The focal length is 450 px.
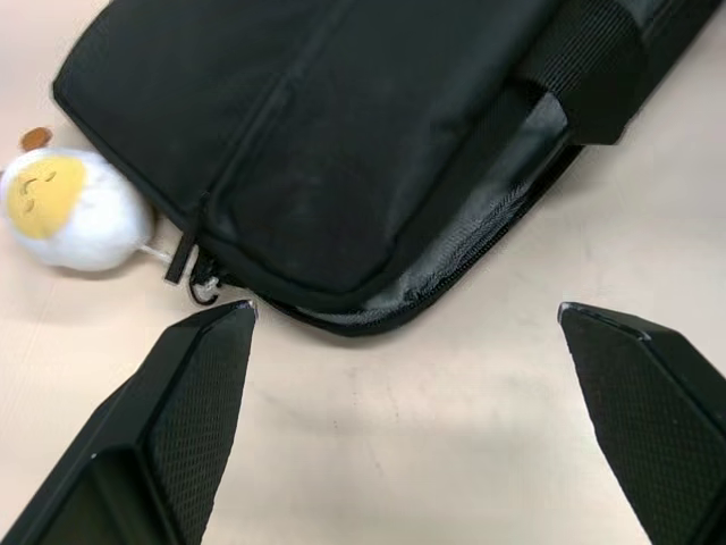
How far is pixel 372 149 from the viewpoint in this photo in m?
0.164

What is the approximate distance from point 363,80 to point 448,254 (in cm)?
7.4

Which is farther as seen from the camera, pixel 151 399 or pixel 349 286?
pixel 349 286

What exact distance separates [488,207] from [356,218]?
0.159 ft

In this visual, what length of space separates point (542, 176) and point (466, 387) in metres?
0.087

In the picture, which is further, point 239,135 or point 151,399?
point 239,135

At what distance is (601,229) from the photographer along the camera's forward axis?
0.166 m

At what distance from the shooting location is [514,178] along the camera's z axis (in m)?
0.162

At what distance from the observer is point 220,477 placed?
7.9 centimetres

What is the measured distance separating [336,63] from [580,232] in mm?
116

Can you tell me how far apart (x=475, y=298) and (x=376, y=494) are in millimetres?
79

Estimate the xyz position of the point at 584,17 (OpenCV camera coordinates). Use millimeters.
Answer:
(72, -82, 143)

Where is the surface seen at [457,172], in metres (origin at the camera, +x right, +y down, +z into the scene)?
(0.033, -0.035, 0.156)

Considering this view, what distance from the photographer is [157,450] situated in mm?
60

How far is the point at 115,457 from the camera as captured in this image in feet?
0.185

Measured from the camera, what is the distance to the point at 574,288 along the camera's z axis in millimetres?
162

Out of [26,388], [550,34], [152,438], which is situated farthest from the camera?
[26,388]

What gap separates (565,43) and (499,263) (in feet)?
0.257

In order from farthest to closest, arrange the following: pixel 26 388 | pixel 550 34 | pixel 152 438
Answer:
pixel 26 388, pixel 550 34, pixel 152 438

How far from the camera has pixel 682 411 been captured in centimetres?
6.5

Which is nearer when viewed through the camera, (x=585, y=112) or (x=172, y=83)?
(x=585, y=112)

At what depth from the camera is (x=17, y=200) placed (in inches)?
8.44

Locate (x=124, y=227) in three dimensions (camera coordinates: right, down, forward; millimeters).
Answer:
(-120, -22, 224)
